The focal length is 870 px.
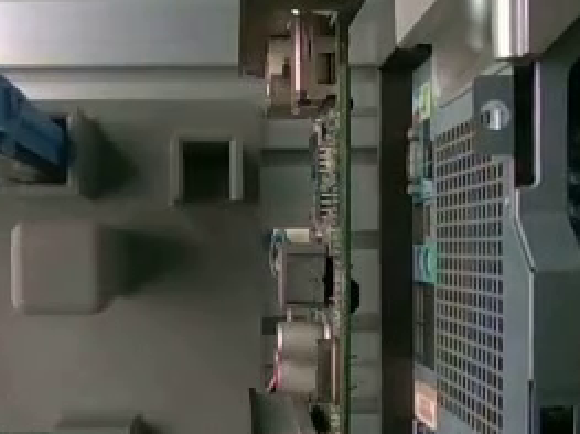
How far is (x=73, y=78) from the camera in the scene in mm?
412

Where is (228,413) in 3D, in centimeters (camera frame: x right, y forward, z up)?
(-2.9, 40.7, -9.3)

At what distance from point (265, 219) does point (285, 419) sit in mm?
265

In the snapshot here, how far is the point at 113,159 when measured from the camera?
407 mm

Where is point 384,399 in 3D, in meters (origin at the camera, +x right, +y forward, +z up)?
(0.044, 0.399, -0.085)

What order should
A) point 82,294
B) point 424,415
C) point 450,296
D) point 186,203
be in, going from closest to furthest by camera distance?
point 82,294 → point 450,296 → point 424,415 → point 186,203

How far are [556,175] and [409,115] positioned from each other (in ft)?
0.464

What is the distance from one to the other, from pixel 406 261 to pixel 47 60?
193 millimetres

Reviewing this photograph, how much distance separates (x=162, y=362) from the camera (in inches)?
15.93

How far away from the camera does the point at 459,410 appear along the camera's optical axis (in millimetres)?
328

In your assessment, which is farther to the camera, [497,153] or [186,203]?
[186,203]

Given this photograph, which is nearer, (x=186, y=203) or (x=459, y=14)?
(x=459, y=14)

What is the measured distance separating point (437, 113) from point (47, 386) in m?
0.216

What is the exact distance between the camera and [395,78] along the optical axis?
40.4 centimetres

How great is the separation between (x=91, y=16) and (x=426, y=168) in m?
0.173

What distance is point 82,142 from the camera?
14.76 inches

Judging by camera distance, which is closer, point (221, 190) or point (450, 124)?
point (450, 124)

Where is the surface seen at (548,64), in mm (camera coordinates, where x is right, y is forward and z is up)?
(78, 269, 46)

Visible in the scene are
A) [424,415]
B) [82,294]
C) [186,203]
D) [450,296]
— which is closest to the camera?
[82,294]

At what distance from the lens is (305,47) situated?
0.473 feet

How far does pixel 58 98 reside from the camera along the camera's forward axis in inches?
16.19

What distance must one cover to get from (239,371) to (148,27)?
16.8cm

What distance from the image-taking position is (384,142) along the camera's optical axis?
0.404 metres
